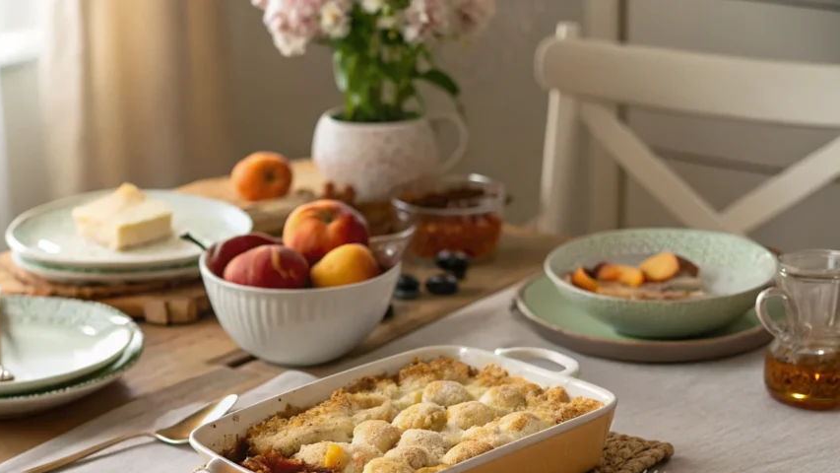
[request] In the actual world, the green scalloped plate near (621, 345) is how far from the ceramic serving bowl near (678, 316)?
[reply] ~0.06 m
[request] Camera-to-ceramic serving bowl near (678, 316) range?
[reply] ~1.71 m
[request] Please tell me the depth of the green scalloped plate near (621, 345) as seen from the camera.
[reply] ~1.72 m
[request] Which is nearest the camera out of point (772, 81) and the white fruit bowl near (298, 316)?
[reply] The white fruit bowl near (298, 316)
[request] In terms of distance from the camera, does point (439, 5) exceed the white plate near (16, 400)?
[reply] Yes
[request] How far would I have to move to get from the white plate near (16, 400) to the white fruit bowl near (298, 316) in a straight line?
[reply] ~0.26 m
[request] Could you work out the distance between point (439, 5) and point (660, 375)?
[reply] ~0.50 m
